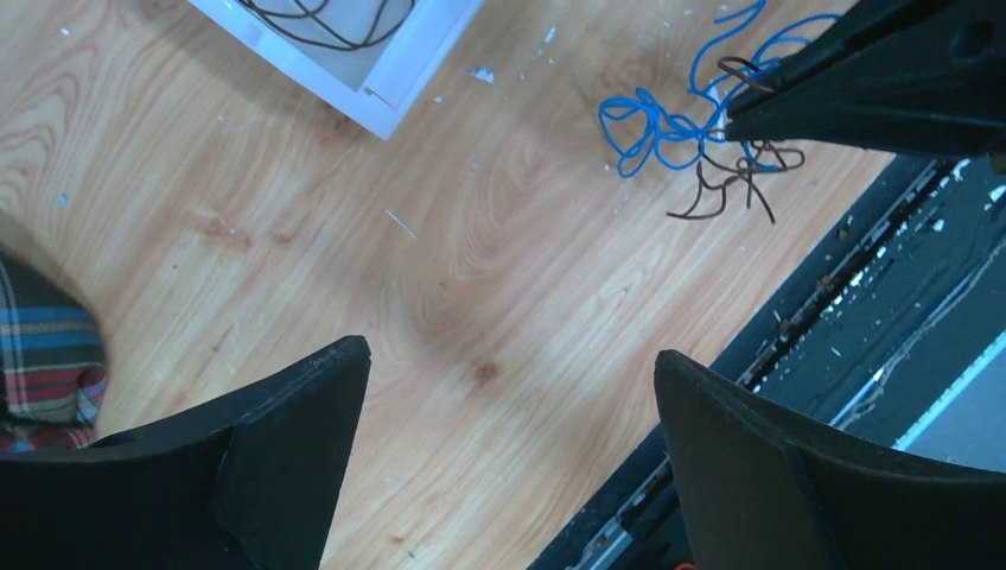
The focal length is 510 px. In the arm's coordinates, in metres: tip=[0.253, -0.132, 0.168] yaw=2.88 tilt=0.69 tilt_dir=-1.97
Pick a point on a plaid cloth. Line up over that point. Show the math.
Plaid cloth: at (53, 380)
Spot straight below the gripper: (483, 270)
Gap right in the picture ≈ -0.221 m
Gap up in the picture ≈ -0.052 m
Picture right, in the arm's axes = (cos(yaw), sin(yaw)) = (cos(2.88), sin(2.88)) = (-0.966, 0.259)
Picture up, in the arm's axes = (-sin(yaw), cos(yaw)) = (-0.259, -0.966)
Move = gap right × picture right + gap up × picture up = -0.221 × (-0.966, 0.259) + (-0.052) × (-0.259, -0.966) = (0.227, -0.007) m
Target = tip + move = (0.253, -0.132) + (0.227, -0.007) = (0.480, -0.139) m
Distance to move = √(0.227² + (-0.007)²) = 0.227 m
Lined up already (within 0.02 m)? 0.227 ≥ 0.02, so no
